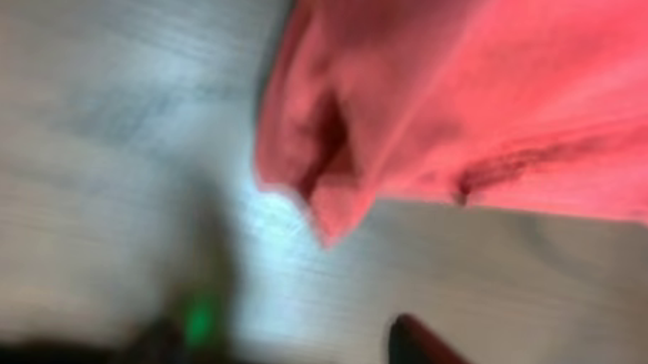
Measured from the camera, the farther of pixel (116, 133) and pixel (146, 323) is pixel (146, 323).
From the lens, pixel (256, 196) is about 223 mm away.
From the lens, pixel (307, 159) is about 207 mm away.
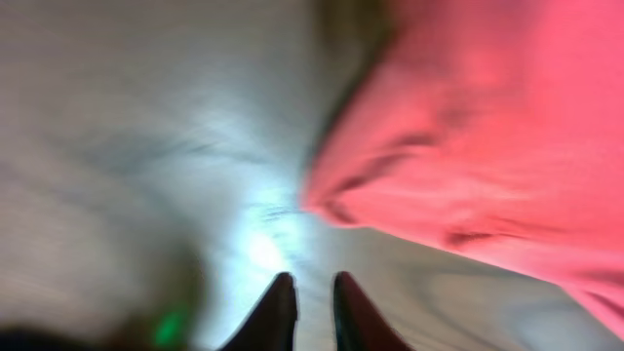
Measured from the camera, the farther of pixel (547, 131) and pixel (391, 19) is pixel (547, 131).
From the lens, pixel (25, 175) is about 181 mm away.
From the lens, pixel (345, 231) is about 202 mm away.
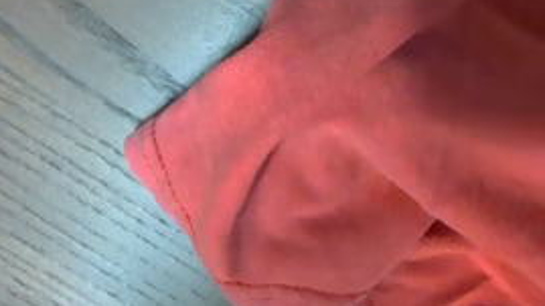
From the lens, pixel (128, 23) is about 203 mm away.
From the lens, pixel (63, 45) is about 210 mm away.
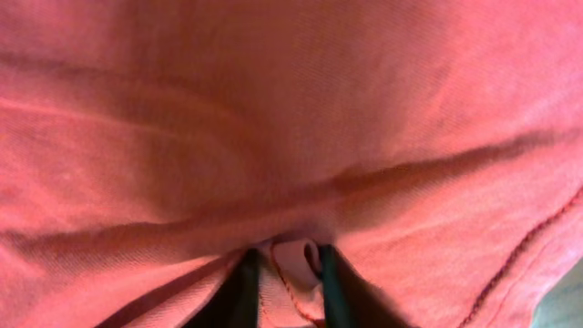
From the lens, pixel (403, 235) is about 92 mm away.
From the lens, pixel (299, 111) is about 80 mm away.
